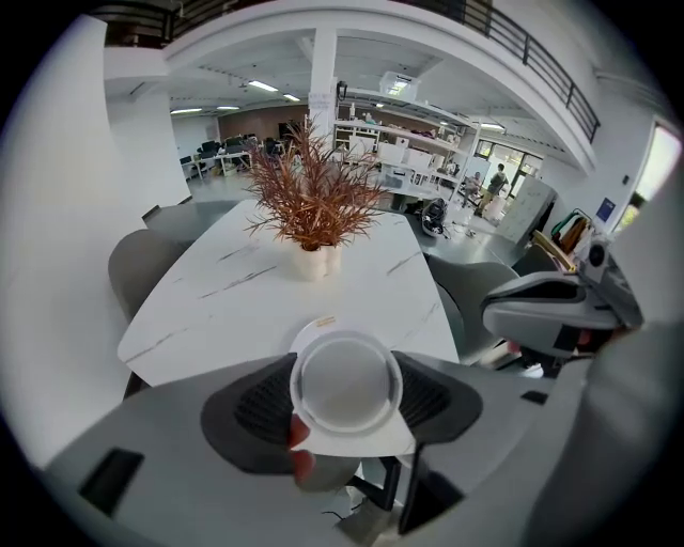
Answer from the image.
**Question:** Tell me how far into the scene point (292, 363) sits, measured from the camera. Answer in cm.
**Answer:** 8.2cm

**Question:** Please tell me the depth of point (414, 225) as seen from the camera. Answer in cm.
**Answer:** 219.7cm

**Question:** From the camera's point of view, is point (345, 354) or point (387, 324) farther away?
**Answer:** point (387, 324)

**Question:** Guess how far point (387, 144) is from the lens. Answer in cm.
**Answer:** 169.6cm

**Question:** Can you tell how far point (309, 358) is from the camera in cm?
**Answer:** 8.4cm

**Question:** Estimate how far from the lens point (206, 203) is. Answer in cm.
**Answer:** 242.7cm

